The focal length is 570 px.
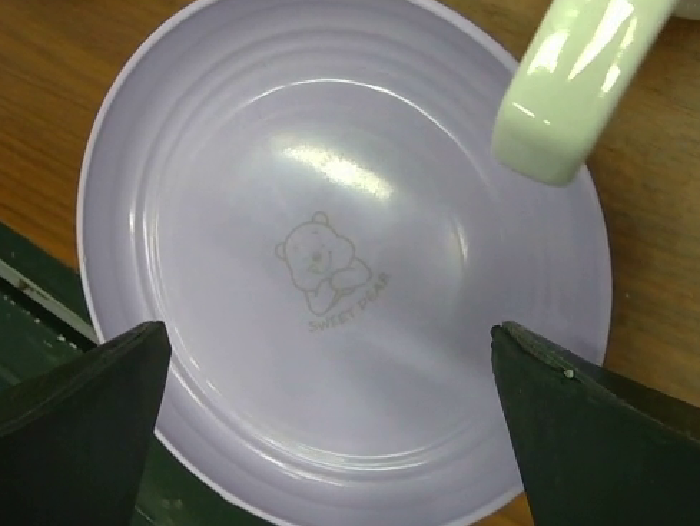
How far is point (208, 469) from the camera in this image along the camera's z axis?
0.232 meters

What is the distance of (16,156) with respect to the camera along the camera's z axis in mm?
270

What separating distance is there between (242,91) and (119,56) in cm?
6.8

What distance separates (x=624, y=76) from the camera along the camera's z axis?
0.258 ft

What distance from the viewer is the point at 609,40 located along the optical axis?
0.257 ft

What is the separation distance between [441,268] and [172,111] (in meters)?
0.118

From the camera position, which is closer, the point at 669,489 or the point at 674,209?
the point at 669,489

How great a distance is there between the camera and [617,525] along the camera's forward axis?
3.35 inches

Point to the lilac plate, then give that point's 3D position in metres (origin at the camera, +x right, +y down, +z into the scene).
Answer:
(335, 257), at (-0.005, -0.002, 0.210)

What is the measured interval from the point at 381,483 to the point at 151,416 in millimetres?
111

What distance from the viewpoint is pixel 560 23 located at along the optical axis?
0.080 metres

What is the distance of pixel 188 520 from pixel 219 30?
0.225 m

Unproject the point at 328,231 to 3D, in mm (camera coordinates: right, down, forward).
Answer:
(-8, -12, 209)

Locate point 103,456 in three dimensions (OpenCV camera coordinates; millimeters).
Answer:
(-48, 38, 108)

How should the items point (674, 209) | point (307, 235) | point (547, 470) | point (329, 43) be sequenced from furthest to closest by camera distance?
point (307, 235) → point (329, 43) → point (674, 209) → point (547, 470)

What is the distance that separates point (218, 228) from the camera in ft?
0.741

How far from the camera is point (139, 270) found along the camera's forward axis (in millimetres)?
238

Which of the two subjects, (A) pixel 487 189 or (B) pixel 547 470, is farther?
(A) pixel 487 189
